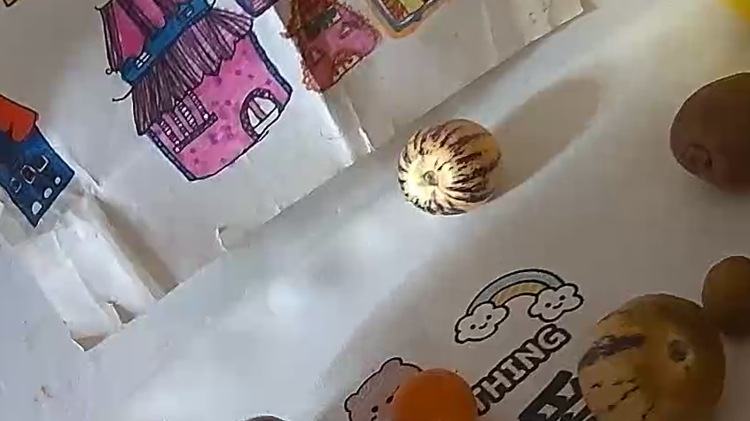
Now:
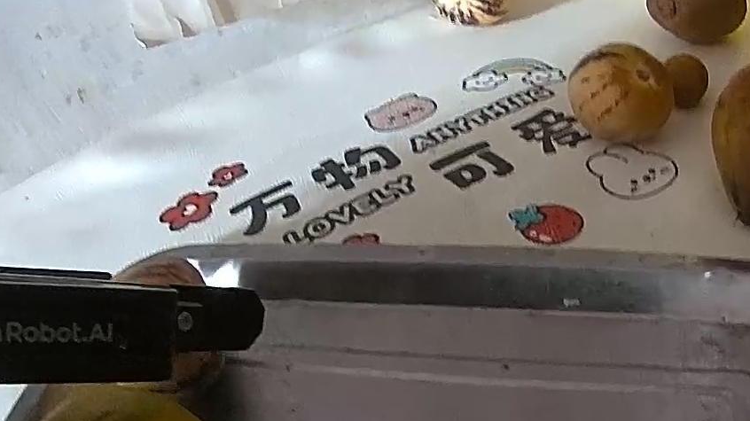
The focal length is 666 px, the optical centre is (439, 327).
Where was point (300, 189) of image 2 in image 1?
out of view
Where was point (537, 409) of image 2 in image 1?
out of view
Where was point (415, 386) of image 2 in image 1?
out of view
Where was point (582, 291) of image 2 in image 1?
out of view
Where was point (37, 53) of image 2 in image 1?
out of view
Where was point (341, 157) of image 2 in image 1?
out of view
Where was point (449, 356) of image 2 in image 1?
out of view
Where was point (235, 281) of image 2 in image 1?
out of view
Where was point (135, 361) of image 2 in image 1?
out of view
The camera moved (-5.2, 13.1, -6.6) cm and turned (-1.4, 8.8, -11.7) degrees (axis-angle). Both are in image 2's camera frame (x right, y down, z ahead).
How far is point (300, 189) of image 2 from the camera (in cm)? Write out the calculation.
In image 1: out of view, so can't triangulate
Depth by eye ≈ 31.7 cm
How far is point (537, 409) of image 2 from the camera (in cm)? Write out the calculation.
In image 1: out of view, so can't triangulate
Depth by eye ≈ 21.1 cm
